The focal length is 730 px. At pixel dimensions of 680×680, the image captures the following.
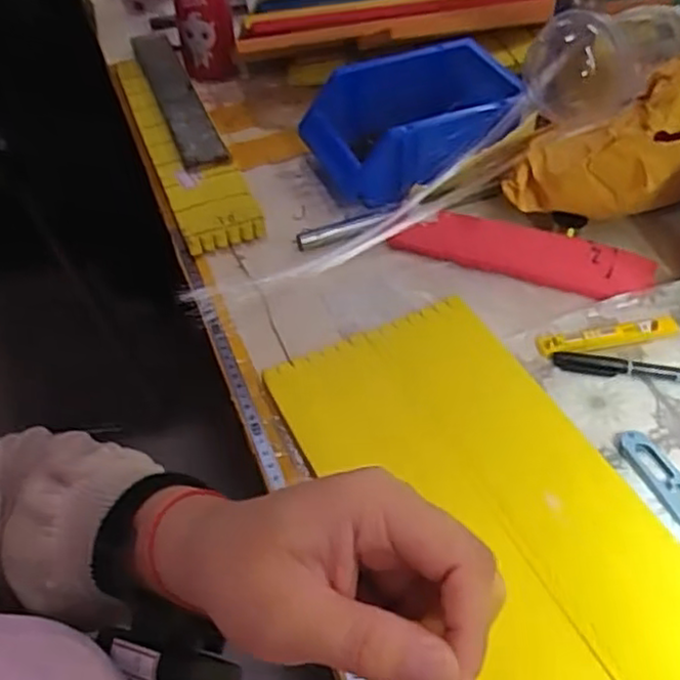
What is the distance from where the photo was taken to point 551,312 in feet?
1.788

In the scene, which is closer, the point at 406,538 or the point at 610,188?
the point at 406,538

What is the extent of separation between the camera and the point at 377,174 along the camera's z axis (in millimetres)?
626

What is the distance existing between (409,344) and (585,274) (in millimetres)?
157

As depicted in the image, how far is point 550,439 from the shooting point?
0.451m

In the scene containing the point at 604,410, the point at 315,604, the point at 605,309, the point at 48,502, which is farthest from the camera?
the point at 605,309

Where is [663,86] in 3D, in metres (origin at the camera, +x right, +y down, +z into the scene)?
(0.213, -0.167, 0.479)

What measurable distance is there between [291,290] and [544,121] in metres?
0.253

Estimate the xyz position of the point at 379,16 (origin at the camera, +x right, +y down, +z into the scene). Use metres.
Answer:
(0.043, -0.356, 0.801)

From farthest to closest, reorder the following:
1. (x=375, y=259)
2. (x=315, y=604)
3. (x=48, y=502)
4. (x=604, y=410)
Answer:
(x=375, y=259) → (x=604, y=410) → (x=48, y=502) → (x=315, y=604)

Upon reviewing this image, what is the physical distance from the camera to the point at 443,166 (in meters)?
0.617

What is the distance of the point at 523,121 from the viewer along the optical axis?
59.8cm

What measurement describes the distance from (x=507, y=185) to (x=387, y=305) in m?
0.146

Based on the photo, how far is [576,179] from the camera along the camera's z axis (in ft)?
1.789

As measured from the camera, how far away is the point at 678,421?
0.477m

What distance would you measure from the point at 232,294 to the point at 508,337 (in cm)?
21.4

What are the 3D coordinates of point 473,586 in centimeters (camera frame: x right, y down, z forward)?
(4.1, 7.5, 22.1)

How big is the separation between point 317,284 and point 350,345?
8.3 cm

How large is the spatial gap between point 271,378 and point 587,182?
0.277m

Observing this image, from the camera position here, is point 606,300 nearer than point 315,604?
No

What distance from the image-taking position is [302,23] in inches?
30.81

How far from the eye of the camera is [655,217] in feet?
2.015

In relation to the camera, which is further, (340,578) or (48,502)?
(48,502)
